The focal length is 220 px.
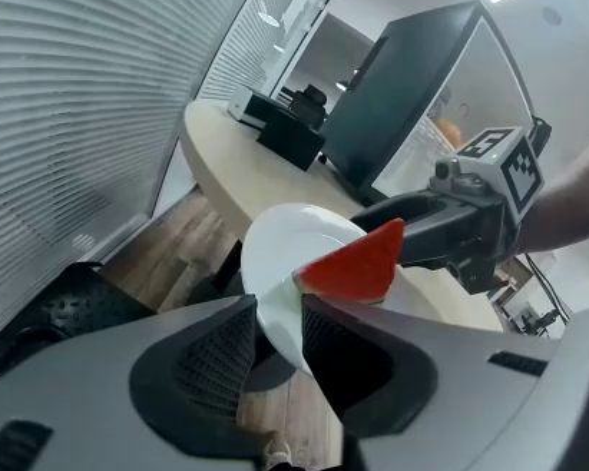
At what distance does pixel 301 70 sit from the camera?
8.501 feet

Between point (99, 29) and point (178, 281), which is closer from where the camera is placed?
point (99, 29)

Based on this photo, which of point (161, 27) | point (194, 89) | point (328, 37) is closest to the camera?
point (161, 27)

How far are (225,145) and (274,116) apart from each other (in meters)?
0.14

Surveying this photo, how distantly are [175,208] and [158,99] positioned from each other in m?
0.84

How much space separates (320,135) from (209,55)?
0.61 metres

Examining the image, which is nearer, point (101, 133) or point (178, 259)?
point (101, 133)

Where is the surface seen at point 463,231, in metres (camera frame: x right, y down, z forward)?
(0.145, 0.002, 0.165)

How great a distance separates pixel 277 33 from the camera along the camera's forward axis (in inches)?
38.11

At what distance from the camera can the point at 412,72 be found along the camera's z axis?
33.0 cm

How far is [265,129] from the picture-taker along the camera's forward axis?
36.1 centimetres

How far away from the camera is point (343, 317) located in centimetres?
8.3

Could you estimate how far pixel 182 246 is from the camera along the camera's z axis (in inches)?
42.53

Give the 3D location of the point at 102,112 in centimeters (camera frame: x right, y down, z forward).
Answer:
(-43.9, -26.1, 33.0)

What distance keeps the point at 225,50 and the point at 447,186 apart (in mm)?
883

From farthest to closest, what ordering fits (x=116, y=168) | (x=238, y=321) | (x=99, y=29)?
(x=116, y=168) > (x=99, y=29) > (x=238, y=321)

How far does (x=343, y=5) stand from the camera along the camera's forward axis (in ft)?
5.89

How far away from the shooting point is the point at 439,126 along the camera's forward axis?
1.450ft

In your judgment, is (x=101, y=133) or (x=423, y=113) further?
(x=101, y=133)

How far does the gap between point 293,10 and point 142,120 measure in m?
1.24

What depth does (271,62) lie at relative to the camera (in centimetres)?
126.5

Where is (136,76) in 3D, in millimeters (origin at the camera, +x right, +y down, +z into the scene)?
(-384, -371, 353)

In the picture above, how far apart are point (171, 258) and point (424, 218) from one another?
1.09 metres
